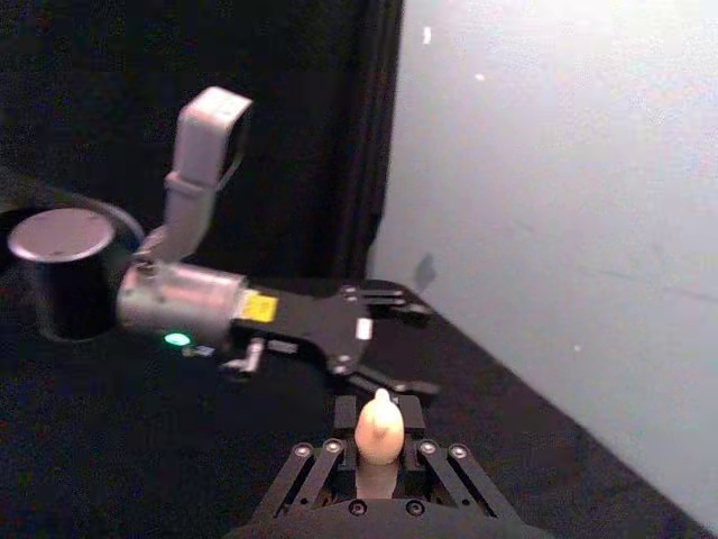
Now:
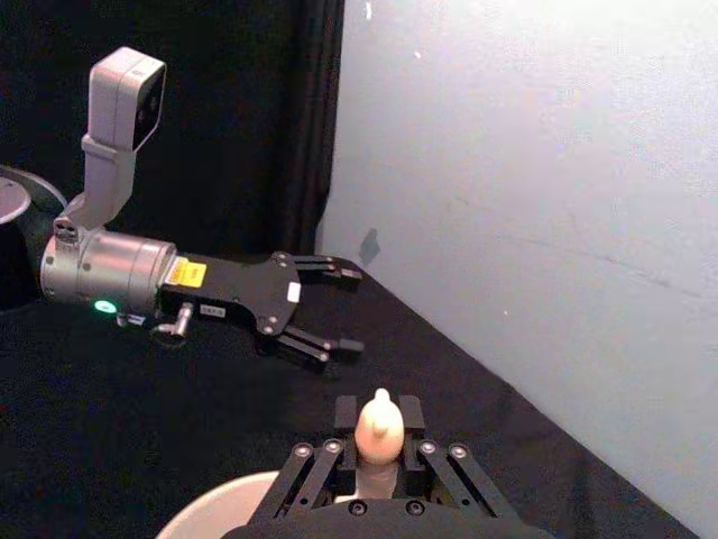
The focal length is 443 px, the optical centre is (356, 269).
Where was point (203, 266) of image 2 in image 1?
[273, 300]
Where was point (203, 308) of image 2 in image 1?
[272, 343]
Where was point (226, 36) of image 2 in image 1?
[285, 61]
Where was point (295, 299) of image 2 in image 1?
[366, 336]
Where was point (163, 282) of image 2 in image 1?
[235, 316]
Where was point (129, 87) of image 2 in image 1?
[216, 127]
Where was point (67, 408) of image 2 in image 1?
[133, 432]
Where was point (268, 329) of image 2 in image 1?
[339, 369]
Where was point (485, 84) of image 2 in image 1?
[555, 107]
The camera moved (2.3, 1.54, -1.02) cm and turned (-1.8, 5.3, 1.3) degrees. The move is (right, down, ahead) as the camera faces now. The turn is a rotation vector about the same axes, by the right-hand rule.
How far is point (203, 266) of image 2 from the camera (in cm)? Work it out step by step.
Match in image 1: (273, 300)
Lens distortion: small
Corrected for the turn = (273, 300) rotated by (1.8, -5.3, -1.3) degrees = (230, 289)
Shift in x = 230 − 203 = 27 px
Pixels from centre = 230 − 356 = -126 px
Depth = (focal length × move right − pixels from centre × move ahead) / shift = (443 × 2.3 − (-126) × (-1.02)) / 27 = (1018.9 − 128.52) / 27 = 890.38 / 27 = 33.0 cm
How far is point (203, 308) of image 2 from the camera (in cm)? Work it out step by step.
Match in image 1: (272, 343)
Lens distortion: small
Corrected for the turn = (272, 343) rotated by (1.8, -5.3, -1.3) degrees = (231, 333)
Shift in x = 231 − 203 = 28 px
Pixels from centre = 231 − 356 = -125 px
Depth = (focal length × move right − pixels from centre × move ahead) / shift = (443 × 2.3 − (-125) × (-1.02)) / 28 = (1018.9 − 127.5) / 28 = 891.4 / 28 = 31.8 cm
